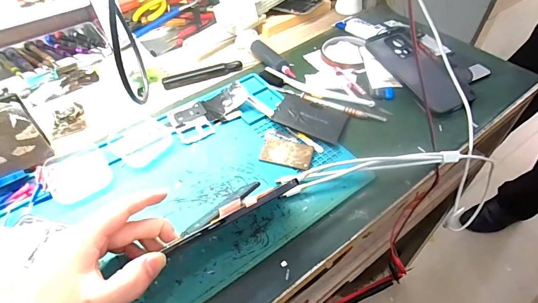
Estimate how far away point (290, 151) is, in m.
0.403
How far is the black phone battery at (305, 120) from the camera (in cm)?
43.6
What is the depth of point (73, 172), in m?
0.381
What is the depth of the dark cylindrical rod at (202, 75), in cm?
51.2
